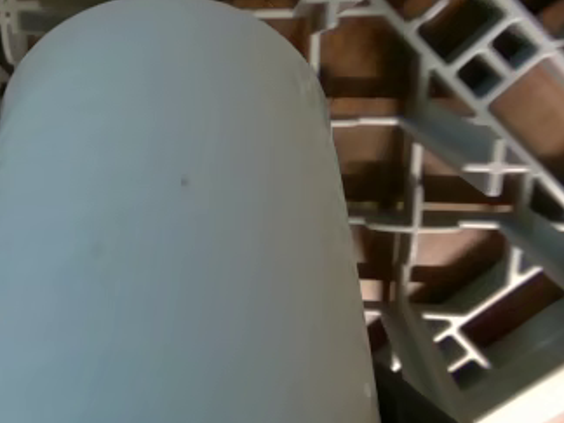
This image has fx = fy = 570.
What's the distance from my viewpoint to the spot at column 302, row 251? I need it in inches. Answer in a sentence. In this image, the depth of the spot at column 302, row 251 is roughly 3.4 in.
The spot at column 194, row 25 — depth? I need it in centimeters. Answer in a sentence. The spot at column 194, row 25 sits 9.7 cm from the camera.
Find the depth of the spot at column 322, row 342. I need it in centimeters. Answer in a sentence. The spot at column 322, row 342 sits 8.1 cm from the camera.
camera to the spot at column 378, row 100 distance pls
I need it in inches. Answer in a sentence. The camera sees the spot at column 378, row 100 at a depth of 8.6 in.
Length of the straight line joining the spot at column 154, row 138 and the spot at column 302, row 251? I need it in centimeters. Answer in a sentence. From the spot at column 154, row 138 to the spot at column 302, row 251 it is 2.8 cm.
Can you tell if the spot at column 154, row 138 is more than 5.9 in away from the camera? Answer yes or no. no
